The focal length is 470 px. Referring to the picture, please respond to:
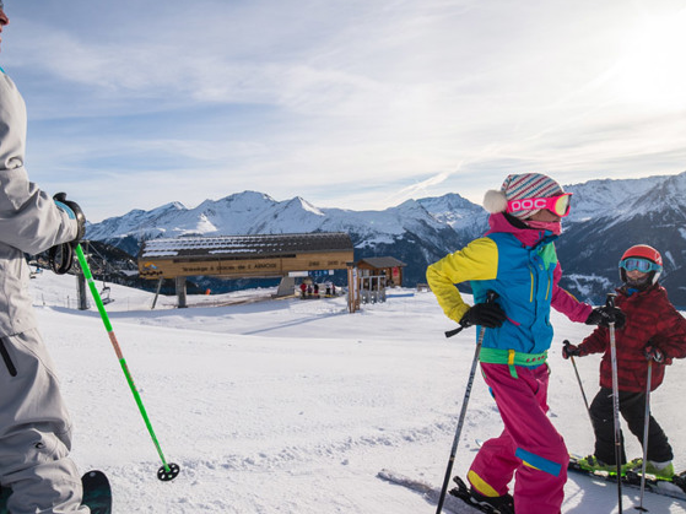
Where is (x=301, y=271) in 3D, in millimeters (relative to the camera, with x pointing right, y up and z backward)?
(-2264, -736, -23186)

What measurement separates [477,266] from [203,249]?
829 inches

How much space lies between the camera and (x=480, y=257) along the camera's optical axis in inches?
118

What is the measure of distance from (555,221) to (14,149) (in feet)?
9.22

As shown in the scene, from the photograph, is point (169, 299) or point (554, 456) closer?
point (554, 456)

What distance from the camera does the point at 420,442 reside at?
4113mm

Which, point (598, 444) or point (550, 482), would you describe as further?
point (598, 444)

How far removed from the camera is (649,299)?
4388 mm

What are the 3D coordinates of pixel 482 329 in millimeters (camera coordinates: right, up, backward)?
(829, -450, -3094)

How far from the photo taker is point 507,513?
9.65 feet

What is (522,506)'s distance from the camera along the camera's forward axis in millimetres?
2773

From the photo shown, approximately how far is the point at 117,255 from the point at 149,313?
23.0 m

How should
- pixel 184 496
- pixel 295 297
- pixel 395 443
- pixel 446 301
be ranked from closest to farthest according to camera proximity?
pixel 184 496
pixel 446 301
pixel 395 443
pixel 295 297

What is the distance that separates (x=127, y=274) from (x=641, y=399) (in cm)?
3299

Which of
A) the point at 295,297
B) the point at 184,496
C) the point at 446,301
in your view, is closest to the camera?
the point at 184,496

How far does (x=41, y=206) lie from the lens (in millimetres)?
1427

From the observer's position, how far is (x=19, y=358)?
1.38m

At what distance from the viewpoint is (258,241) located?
2457 cm

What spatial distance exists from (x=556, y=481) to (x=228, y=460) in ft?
6.48

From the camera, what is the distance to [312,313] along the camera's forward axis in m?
18.8

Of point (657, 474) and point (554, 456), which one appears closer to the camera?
point (554, 456)

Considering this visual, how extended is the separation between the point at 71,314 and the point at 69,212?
1205cm

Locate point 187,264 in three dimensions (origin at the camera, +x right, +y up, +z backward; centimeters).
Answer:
(-771, -37, -2187)
